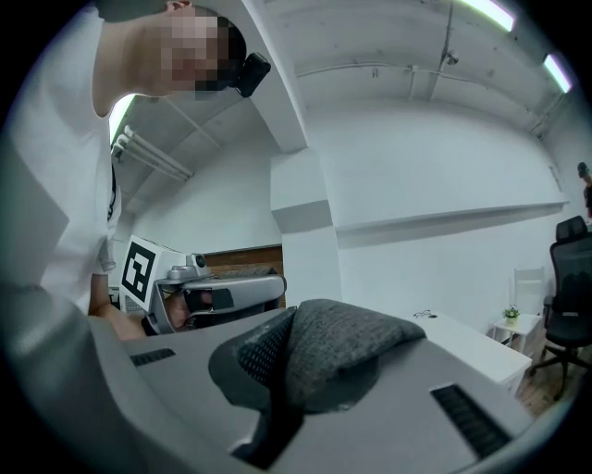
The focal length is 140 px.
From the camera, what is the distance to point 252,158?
1446 millimetres

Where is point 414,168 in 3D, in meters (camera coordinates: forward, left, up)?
(0.920, -0.993, 0.611)

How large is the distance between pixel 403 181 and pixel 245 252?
1.590 meters

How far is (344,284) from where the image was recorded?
3.492ft

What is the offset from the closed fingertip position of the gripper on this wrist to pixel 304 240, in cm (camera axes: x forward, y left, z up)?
(93.2, -5.0, 4.5)

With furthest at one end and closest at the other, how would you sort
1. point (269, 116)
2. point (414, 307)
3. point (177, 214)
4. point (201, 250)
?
1. point (177, 214)
2. point (201, 250)
3. point (414, 307)
4. point (269, 116)

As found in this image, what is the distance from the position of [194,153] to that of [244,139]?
2.966 feet

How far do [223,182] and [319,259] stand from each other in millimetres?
1445

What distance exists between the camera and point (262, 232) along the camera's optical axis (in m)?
1.218

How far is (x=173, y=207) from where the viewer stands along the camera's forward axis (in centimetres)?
179.1

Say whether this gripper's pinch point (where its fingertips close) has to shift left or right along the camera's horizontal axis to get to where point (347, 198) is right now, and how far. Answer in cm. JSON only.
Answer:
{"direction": "right", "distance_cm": 38.2}

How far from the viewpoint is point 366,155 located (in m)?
1.060

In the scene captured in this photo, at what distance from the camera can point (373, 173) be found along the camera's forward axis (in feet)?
3.330

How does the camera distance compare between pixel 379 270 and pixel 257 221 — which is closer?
pixel 379 270

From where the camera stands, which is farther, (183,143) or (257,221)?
(183,143)

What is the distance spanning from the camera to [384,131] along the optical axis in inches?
41.77

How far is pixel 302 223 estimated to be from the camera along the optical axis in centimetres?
101.8

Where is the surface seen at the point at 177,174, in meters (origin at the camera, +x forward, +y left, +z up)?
(1.665, 1.908, 1.013)

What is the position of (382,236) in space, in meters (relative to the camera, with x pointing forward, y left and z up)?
(1.049, -0.684, 0.022)

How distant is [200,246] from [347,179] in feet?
5.534

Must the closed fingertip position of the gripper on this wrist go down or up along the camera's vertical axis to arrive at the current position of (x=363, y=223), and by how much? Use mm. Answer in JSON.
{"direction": "up", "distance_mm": 168}

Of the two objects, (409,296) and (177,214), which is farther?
(177,214)

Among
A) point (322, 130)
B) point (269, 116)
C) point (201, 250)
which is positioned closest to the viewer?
point (269, 116)

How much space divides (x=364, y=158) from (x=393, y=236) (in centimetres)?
71.1

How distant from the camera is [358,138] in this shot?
3.663 feet

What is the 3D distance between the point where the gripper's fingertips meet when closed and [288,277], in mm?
944

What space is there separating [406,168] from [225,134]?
2.236 metres
